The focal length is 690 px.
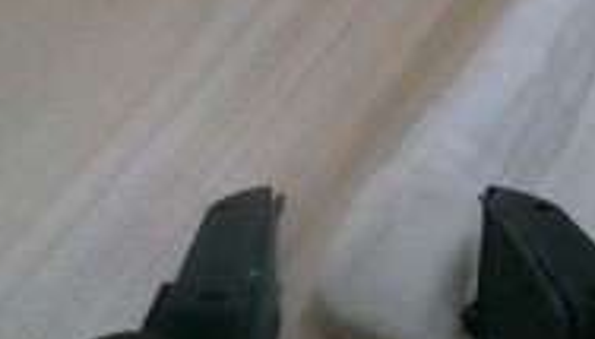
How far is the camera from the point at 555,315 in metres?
0.072

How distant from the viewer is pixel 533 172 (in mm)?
140

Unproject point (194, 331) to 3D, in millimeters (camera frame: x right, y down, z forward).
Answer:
(-11, 17, 72)

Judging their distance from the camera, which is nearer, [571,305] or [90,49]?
[571,305]

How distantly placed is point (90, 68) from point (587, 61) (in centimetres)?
10.9

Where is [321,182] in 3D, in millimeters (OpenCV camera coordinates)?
(5, 2, 130)

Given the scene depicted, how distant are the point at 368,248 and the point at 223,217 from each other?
0.037 m

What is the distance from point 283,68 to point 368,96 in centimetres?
1.8

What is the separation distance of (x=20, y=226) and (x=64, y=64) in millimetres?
33

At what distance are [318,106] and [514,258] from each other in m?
0.063

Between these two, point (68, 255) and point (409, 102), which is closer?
point (68, 255)

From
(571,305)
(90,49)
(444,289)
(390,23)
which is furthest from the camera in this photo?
(390,23)

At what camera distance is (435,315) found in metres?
0.111

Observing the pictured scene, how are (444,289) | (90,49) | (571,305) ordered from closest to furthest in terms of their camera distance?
(571,305) → (444,289) → (90,49)

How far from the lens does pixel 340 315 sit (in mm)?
116

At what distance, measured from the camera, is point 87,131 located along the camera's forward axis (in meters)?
0.124

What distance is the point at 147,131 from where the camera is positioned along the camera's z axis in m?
0.126

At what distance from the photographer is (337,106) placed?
0.457 ft

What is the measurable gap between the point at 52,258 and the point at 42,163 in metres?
0.017

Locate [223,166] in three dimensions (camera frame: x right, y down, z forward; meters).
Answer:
(-0.014, 0.000, 0.127)

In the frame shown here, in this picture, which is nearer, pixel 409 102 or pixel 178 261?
pixel 178 261

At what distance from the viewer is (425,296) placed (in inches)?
4.42

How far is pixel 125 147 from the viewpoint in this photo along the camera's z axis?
12.4 cm
